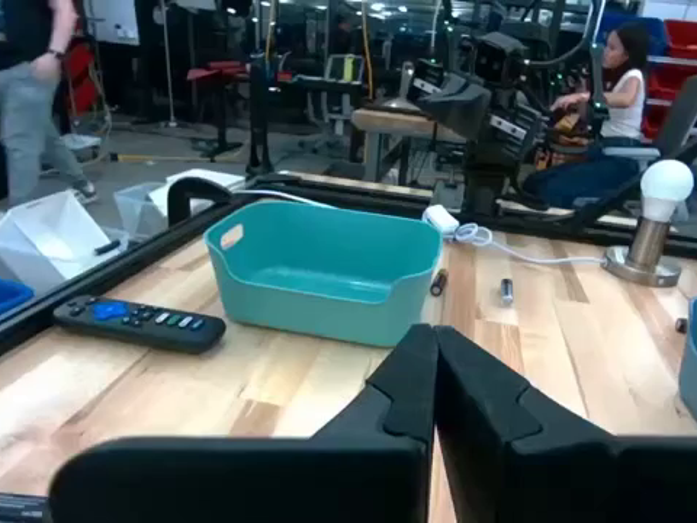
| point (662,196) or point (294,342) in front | point (294,342) |
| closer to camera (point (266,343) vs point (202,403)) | point (202,403) |
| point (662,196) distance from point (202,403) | 56 centimeters |
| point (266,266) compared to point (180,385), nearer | point (180,385) |
